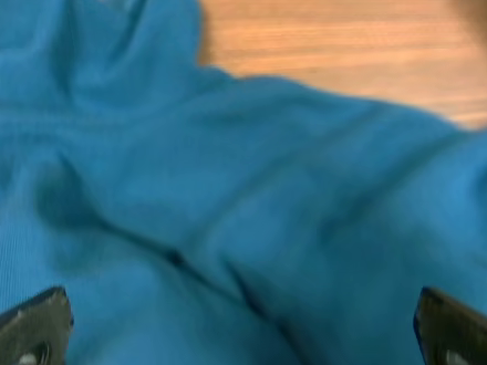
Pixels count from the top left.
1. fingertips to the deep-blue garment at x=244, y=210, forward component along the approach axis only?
About 0.140 m along the axis.
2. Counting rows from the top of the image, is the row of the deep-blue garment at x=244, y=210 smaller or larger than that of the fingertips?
The row number is smaller for the deep-blue garment at x=244, y=210.
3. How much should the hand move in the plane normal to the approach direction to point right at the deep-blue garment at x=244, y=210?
Shift 0.001 m left and 0.056 m down.
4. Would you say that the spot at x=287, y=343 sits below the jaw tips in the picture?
Yes.
